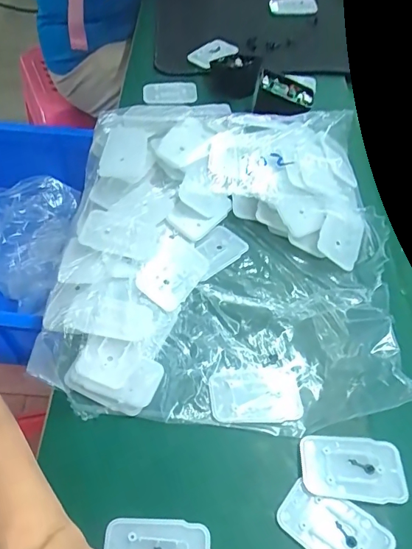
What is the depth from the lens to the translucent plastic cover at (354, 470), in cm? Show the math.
Edge pixels: (301, 469), (405, 474)
Real size parallel to the image plane ~ 7.4 cm
Apparent size = sqrt((405 - 301)**2 + (474 - 469)**2) = 104 px
Focal length ~ 420 px
Distance from the camera = focal length * real size / apparent size = 420 * 7.4 / 104 = 29.9 cm
